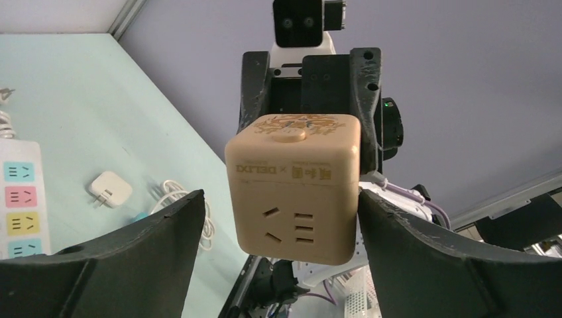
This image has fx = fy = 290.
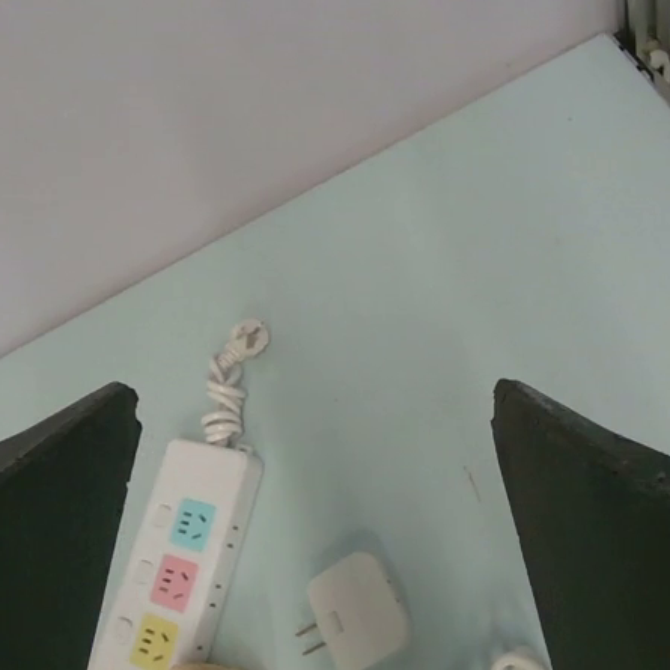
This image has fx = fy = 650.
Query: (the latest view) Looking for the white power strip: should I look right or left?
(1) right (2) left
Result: 2
